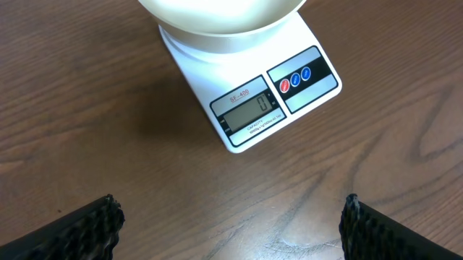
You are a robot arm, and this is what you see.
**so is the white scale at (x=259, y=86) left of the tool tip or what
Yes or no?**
no

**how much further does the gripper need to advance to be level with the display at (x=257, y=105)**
170 millimeters

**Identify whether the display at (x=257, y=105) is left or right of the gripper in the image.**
right

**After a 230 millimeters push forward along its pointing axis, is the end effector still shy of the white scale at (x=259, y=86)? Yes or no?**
no

